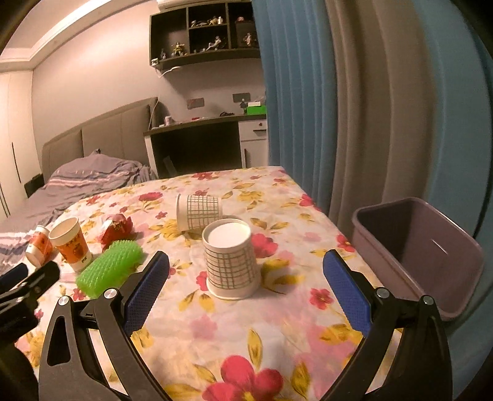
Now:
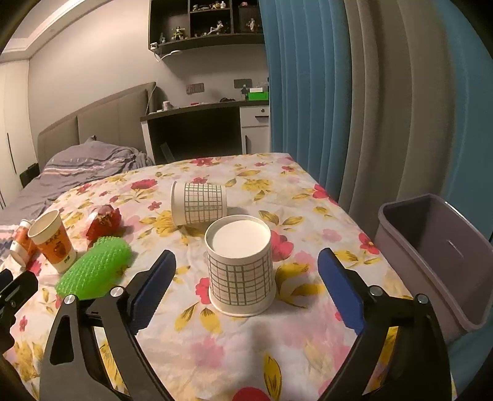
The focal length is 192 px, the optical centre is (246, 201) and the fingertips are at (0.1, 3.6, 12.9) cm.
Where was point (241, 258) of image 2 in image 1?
[228, 248]
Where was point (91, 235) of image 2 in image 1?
[106, 239]
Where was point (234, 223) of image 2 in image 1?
[225, 224]
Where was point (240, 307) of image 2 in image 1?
[230, 290]
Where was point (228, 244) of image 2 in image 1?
[219, 238]
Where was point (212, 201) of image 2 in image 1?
[210, 210]
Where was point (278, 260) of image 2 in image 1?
[263, 257]
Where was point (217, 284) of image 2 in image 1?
[212, 271]
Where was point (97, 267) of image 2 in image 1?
[115, 263]
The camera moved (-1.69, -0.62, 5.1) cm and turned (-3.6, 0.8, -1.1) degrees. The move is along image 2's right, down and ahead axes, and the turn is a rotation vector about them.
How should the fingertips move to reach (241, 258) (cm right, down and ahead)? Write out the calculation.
In image 1: (228, 248)
Lens distortion: small
With the camera's turn undone = (228, 248) rotated by (3.6, -0.8, 1.1) degrees = (225, 235)
Disparity in y = 235 - 258 = -23 px
Pixels from centre = 235 - 201 = 34 px
Depth = (focal length * move down - pixels from centre * move ahead) / disparity = (192 * (-0.62) - 34 * 5.1) / (-23) = (-119.04 - 173.4) / (-23) = -292.44 / (-23) = 12.7 cm
Right of the camera = (x - centre x) * depth / focal length = (241 - 246) * 12.7 / 192 = -0.3 cm
Down from the camera = (y - centre y) * depth / focal length = (258 - 201) * 12.7 / 192 = 3.8 cm
From the fingertips = (right, down, depth) - fingertips = (-0.3, 3.8, 12.7) - (0.1, 3.6, 12.9) = (-0.4, 0.2, -0.2) cm
Would the fingertips close on that exact spot? yes
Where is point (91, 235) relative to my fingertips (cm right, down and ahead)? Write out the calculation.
In image 1: (106, 239)
Lens distortion: too large to triangulate
Estimated depth ≈ 22.6 cm
Right of the camera ≈ -24.5 cm
Down from the camera ≈ 5.3 cm
From the fingertips = (right, down, depth) - fingertips = (-24.5, 5.3, 22.6) - (0.1, 3.6, 12.9) = (-24.6, 1.7, 9.7) cm
Would the fingertips close on that exact spot? no
